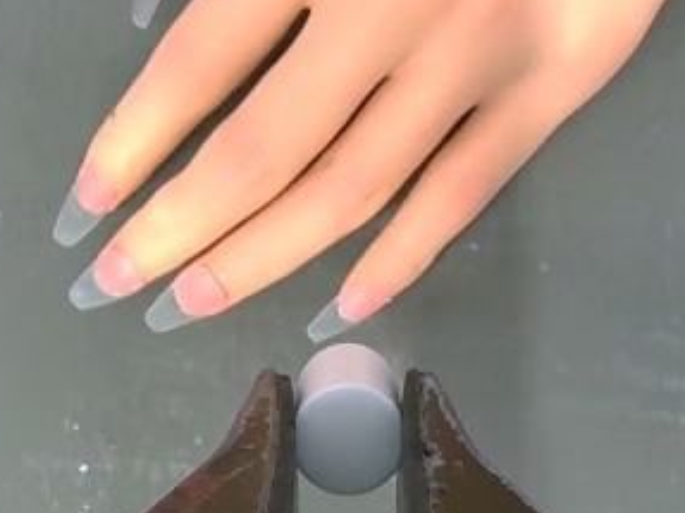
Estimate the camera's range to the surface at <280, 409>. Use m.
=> I'd say 0.127 metres.
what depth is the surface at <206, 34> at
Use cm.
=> About 17.9 centimetres.
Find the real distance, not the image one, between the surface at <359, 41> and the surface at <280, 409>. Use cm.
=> Straight line: 7.2 centimetres.
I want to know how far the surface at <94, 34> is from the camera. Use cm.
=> Roughly 21.0 centimetres from the viewpoint.
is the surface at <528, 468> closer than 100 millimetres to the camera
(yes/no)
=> no
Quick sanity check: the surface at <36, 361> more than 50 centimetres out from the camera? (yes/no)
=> no
